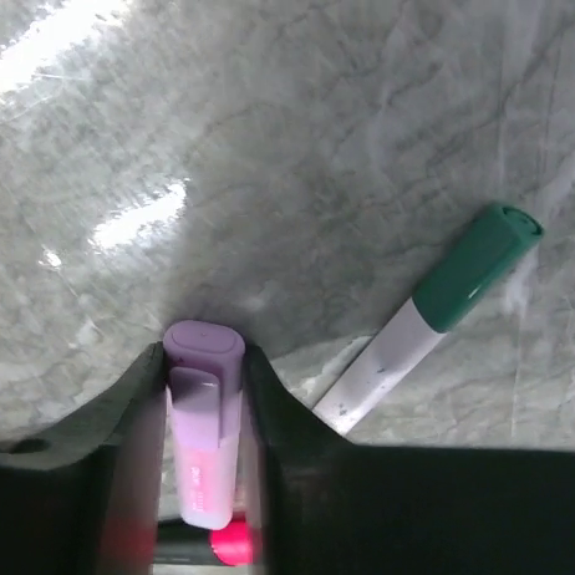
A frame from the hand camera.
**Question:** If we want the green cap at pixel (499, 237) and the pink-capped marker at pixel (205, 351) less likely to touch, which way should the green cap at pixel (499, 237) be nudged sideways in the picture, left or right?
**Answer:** right

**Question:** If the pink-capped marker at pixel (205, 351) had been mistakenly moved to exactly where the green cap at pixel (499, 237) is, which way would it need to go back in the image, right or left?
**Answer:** left

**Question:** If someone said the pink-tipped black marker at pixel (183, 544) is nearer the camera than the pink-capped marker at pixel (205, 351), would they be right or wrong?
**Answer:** wrong

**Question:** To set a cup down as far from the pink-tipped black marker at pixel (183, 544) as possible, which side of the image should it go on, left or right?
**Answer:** right

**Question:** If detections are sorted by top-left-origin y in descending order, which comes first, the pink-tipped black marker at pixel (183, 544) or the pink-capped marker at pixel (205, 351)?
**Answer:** the pink-tipped black marker

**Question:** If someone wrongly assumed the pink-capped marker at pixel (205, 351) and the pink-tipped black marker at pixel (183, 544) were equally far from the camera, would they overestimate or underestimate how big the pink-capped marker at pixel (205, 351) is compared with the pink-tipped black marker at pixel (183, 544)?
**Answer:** overestimate

